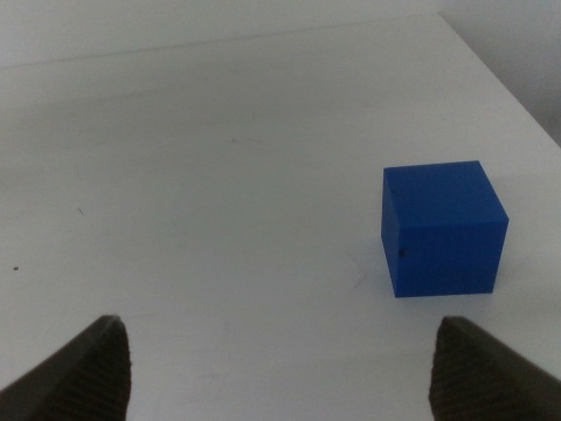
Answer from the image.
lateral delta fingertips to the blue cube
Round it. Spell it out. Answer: nine centimetres to the right
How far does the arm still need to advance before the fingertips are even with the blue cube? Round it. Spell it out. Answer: fourteen centimetres
